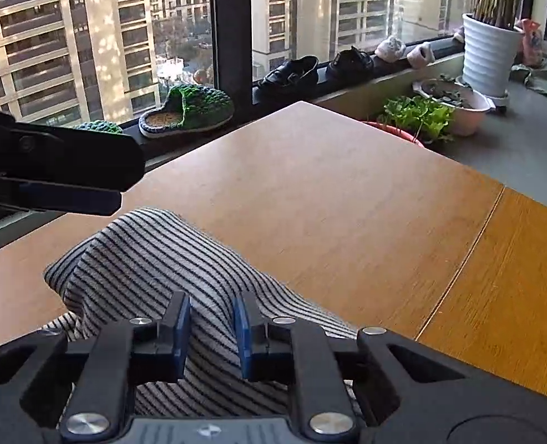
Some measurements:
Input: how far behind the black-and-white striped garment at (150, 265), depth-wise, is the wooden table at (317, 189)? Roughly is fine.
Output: 21 cm.
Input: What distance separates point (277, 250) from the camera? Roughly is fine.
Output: 29 cm.
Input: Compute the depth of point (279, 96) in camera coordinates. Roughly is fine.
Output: 120 cm.
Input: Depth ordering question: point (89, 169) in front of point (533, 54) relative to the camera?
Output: Yes.
